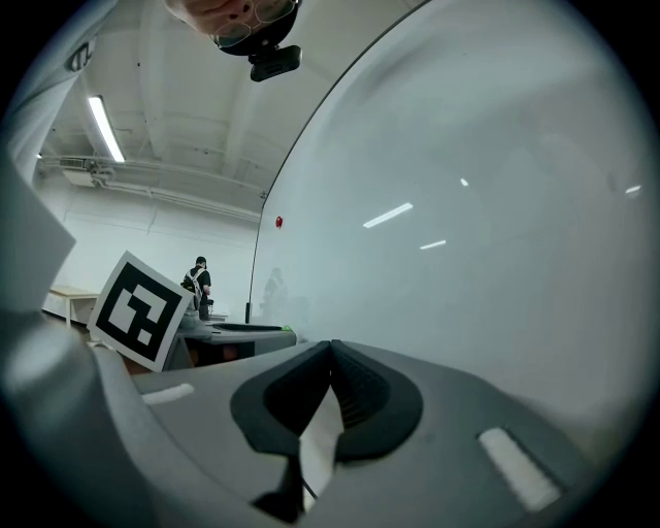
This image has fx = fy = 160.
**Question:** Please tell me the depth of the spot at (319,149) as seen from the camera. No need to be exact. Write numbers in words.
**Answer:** twenty-six centimetres

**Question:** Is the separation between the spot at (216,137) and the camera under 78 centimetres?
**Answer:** nope

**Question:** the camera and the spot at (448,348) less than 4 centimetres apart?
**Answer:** nope

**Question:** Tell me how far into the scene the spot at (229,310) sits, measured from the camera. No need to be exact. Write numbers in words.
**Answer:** two hundred sixty-five centimetres

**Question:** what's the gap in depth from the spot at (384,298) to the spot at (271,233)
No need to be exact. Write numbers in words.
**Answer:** thirty-six centimetres

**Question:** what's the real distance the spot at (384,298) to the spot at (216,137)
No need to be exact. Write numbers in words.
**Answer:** three hundred thirty-eight centimetres

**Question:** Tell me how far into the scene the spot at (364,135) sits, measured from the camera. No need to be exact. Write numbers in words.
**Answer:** fifteen centimetres

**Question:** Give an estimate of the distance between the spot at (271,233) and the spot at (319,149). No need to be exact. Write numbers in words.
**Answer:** thirty centimetres

